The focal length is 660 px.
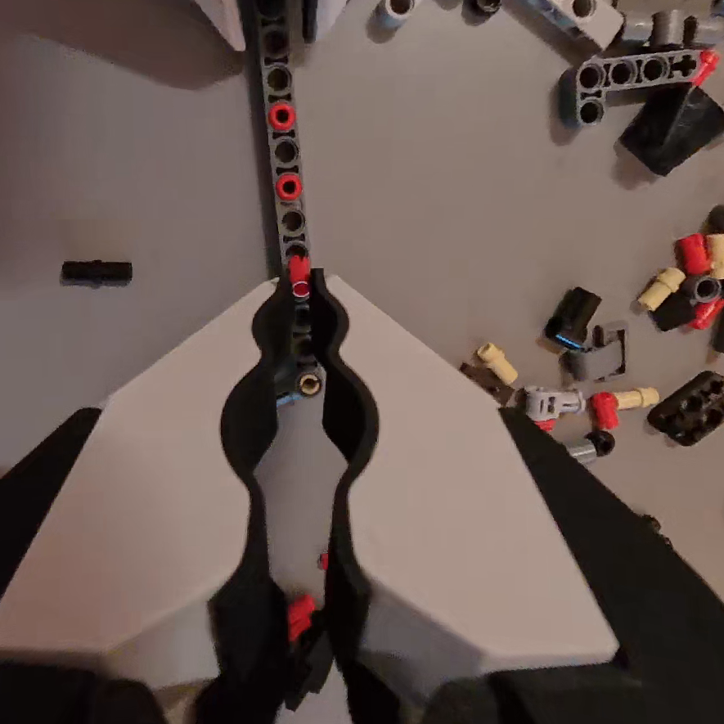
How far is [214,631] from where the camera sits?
0.226 feet

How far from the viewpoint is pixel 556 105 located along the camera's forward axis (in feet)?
0.56

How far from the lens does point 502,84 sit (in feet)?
0.54

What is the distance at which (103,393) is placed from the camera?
6.56 inches

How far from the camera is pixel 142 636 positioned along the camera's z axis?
0.06 m

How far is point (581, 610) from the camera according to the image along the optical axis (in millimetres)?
71

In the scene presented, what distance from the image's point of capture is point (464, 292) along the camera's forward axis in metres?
0.18
